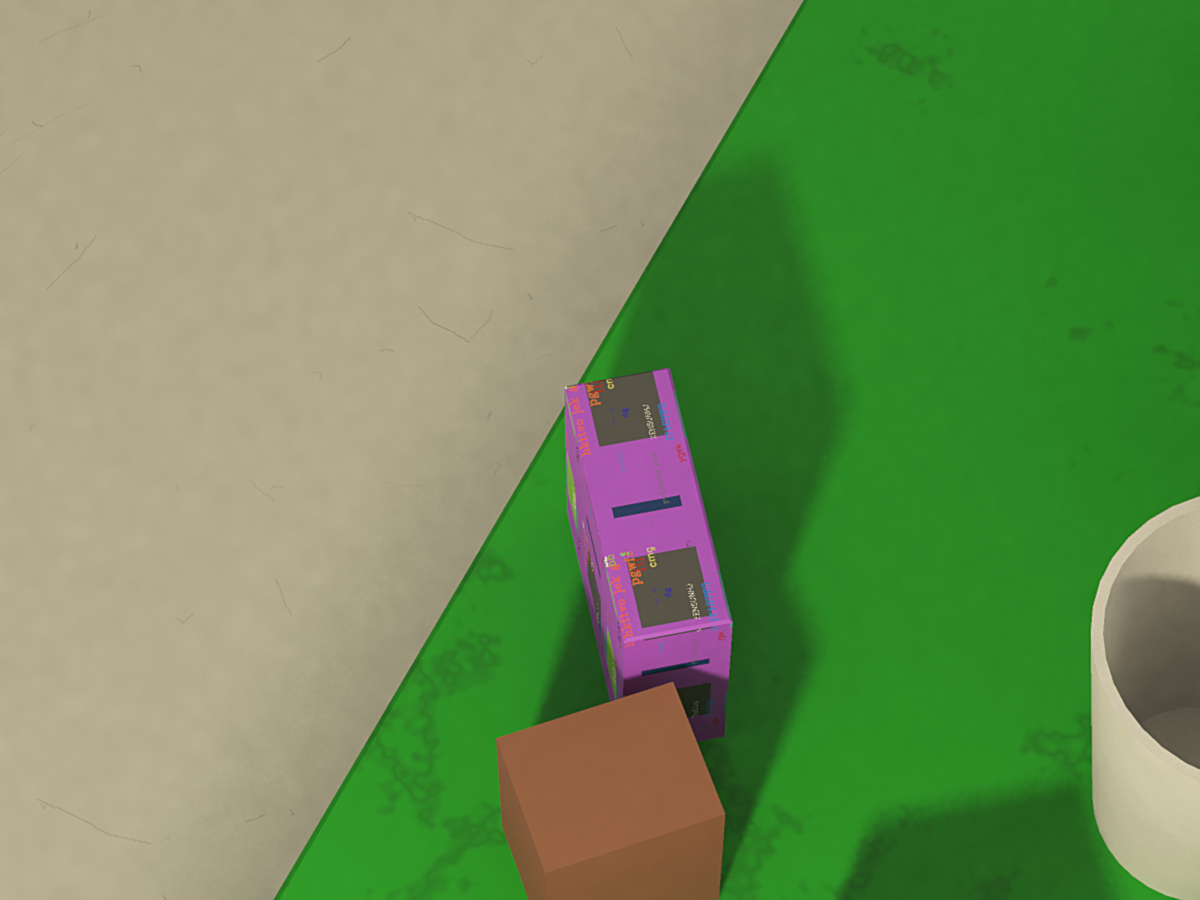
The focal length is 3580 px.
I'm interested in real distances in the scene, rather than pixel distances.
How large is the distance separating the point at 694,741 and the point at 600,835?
3.5 cm

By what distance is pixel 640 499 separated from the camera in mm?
936

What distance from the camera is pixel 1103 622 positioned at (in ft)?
2.912

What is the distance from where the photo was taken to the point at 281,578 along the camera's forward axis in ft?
5.966

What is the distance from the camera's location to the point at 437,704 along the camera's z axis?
0.990 metres

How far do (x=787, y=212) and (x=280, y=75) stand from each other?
36.94 inches

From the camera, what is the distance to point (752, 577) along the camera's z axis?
1008 millimetres

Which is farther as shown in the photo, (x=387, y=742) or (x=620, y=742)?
(x=387, y=742)

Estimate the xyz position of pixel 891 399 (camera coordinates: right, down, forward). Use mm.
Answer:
(84, -15, 1035)

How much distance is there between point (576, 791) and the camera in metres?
0.913

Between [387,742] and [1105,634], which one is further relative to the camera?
[387,742]

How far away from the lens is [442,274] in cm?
190.4

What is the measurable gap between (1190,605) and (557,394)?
3.109ft

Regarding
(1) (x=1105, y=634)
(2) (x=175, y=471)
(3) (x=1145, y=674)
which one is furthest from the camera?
(2) (x=175, y=471)

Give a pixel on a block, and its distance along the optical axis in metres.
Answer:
(612, 804), 0.911 metres

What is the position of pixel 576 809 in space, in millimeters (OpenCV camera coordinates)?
(-6, 92, 911)

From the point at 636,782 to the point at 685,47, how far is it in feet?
3.619

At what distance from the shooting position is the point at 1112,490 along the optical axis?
1021 mm
